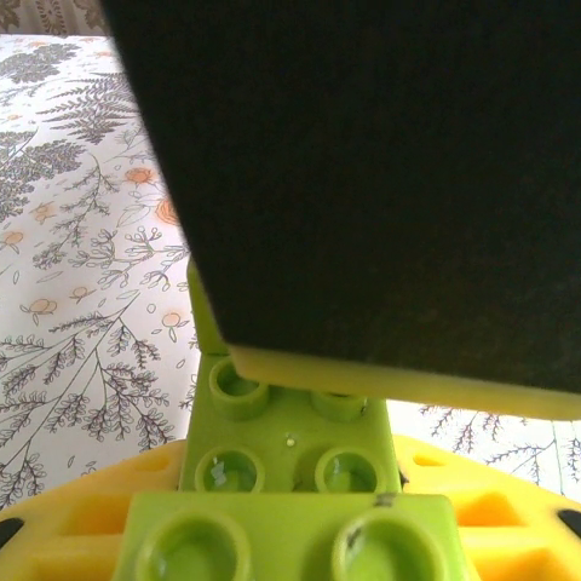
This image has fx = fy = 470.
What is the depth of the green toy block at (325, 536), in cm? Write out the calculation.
Physical size ≈ 3.6 cm
Opposite edges: (124, 536), (458, 536)
Size in pixels = 458 − 124 = 334 px
Distance from the camera = focal length × physical size / size in pixels = 470 × 3.6 / 334 = 5.1 cm
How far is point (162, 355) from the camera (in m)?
0.216
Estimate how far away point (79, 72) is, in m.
0.476
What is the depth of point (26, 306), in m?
0.238
